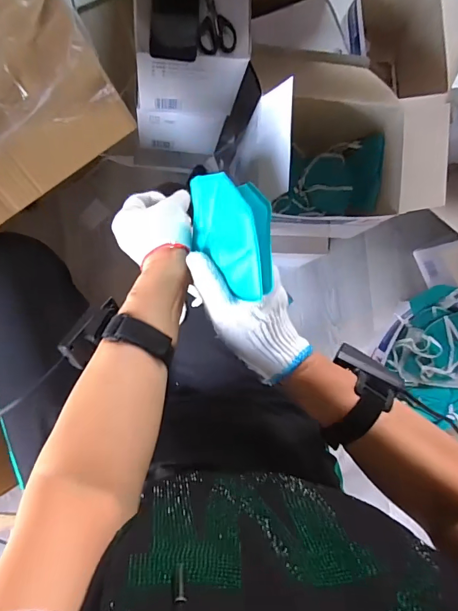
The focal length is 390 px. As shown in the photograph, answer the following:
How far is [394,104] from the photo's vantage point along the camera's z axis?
0.752m

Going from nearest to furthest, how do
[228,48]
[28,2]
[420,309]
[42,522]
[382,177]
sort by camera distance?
[42,522], [28,2], [228,48], [382,177], [420,309]

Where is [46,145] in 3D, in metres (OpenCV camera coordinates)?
(-0.223, -0.192, 0.467)

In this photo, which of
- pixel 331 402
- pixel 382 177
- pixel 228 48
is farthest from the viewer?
pixel 382 177

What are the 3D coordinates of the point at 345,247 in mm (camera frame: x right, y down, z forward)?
(316, -156, 1111)

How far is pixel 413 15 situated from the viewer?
1049mm

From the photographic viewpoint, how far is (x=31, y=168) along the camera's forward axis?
0.474 meters

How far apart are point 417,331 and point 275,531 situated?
83.7 centimetres

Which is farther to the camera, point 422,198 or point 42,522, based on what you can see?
point 422,198

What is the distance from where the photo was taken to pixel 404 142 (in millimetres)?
742

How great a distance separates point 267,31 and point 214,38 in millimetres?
352

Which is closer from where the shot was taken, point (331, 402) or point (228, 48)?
point (331, 402)

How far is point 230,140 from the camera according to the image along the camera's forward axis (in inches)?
41.75

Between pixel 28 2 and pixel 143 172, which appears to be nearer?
pixel 28 2

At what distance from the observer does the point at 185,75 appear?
0.723 meters

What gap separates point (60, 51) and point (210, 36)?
0.317 meters

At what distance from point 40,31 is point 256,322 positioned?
414 mm

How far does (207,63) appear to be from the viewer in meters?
0.689

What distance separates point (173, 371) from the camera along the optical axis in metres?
0.521

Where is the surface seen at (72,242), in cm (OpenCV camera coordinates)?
(-38.4, -15.3, 93.2)

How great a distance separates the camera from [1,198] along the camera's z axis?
0.475m

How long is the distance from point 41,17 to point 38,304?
335 mm

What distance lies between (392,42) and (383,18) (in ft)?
0.210
